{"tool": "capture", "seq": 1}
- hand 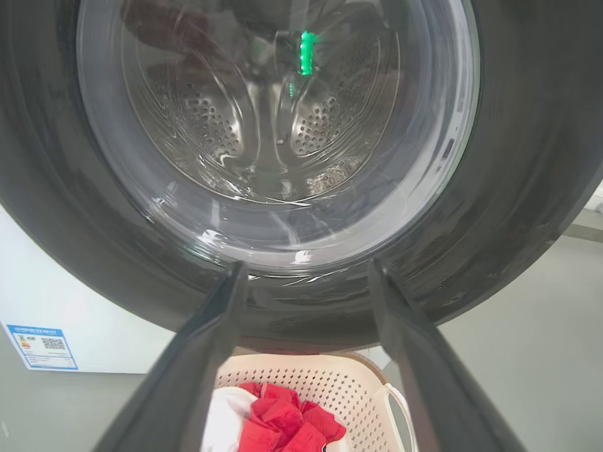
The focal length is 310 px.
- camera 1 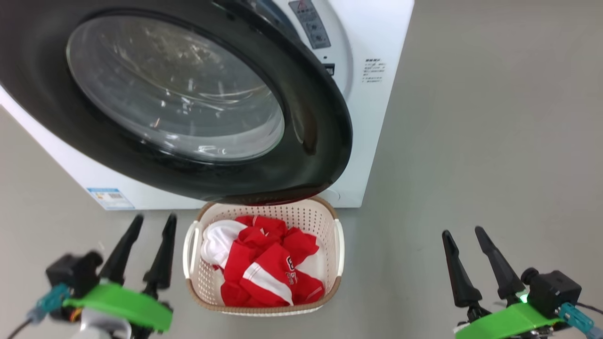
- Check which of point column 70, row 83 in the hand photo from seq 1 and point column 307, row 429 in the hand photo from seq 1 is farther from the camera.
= point column 307, row 429 in the hand photo from seq 1
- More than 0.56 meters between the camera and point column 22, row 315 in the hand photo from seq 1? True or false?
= false
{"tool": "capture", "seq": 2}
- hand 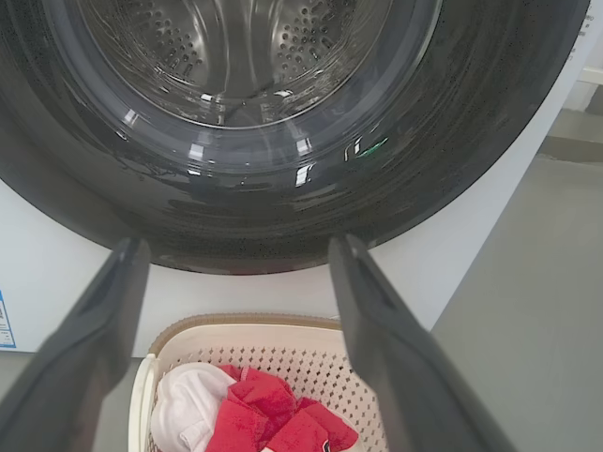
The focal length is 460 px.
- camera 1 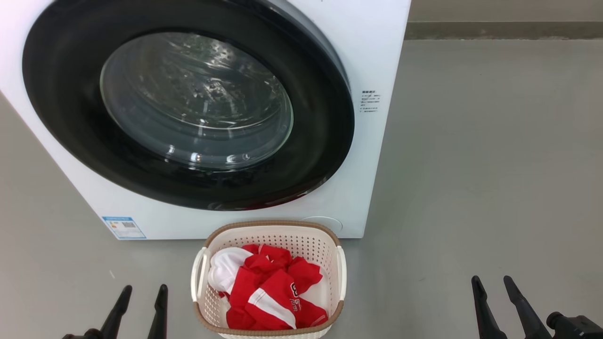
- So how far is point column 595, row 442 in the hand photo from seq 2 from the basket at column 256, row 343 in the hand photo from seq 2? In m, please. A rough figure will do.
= 0.57
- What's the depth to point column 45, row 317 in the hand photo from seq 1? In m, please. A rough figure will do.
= 0.40
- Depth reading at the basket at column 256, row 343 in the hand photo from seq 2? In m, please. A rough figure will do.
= 0.59
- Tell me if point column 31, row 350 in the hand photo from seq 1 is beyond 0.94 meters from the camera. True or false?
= false
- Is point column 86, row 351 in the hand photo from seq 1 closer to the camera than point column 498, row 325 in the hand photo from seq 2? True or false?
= true
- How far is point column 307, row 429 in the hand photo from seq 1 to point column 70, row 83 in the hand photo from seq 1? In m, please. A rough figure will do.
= 0.49
